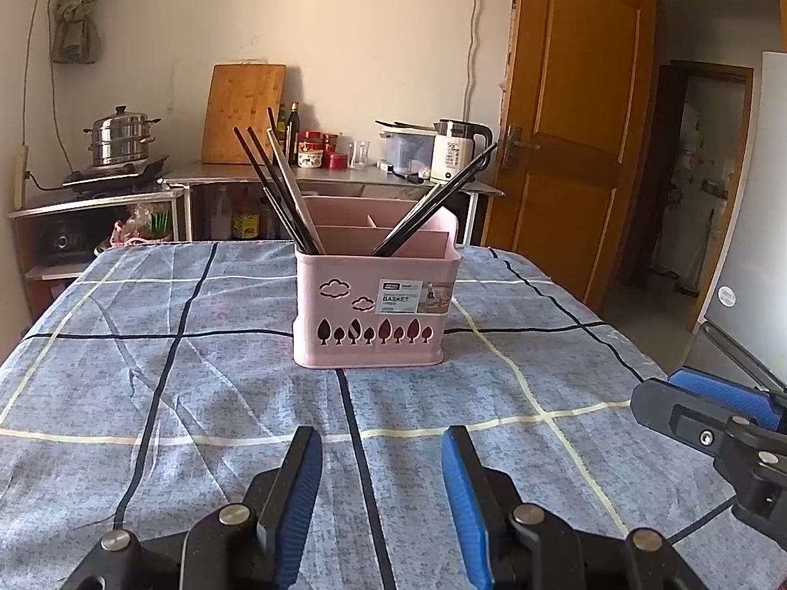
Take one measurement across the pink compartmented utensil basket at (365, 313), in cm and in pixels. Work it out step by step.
Real size ≈ 17.2 cm
Opposite edges: (374, 366), (380, 199)
Apparent size = sqrt((380 - 374)^2 + (366 - 199)^2) = 167 px
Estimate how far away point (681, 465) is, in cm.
28.0
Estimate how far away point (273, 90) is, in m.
1.388
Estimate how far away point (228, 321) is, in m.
0.423
